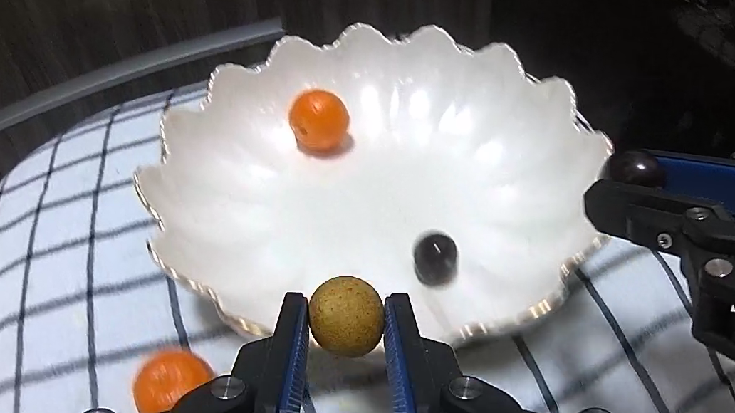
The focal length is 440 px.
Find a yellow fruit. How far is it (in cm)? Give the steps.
Position in the image: (344, 309)
Edges: (346, 276), (346, 356)
Size in pixels = 356 − 276 = 80 px
Real size ≈ 2.2 cm
Distance = focal length × real size ÷ size in pixels = 440 × 2.2 ÷ 80 = 12.1 cm
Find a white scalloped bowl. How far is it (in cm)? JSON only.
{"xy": [471, 149], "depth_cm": 32.5}
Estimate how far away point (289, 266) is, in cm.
26.4
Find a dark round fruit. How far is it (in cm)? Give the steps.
Position in the image: (435, 251)
Edges: (435, 232), (435, 285)
Size in pixels = 285 − 232 = 53 px
Real size ≈ 3.0 cm
Distance = focal length × real size ÷ size in pixels = 440 × 3.0 ÷ 53 = 24.9 cm
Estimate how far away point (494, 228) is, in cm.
27.0
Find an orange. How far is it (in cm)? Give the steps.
Position in the image: (320, 119)
Edges: (312, 152), (324, 90)
Size in pixels = √((324 − 312)² + (152 − 90)²) = 63 px
Real size ≈ 4.7 cm
Distance = focal length × real size ÷ size in pixels = 440 × 4.7 ÷ 63 = 32.8 cm
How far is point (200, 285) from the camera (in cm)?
19.5
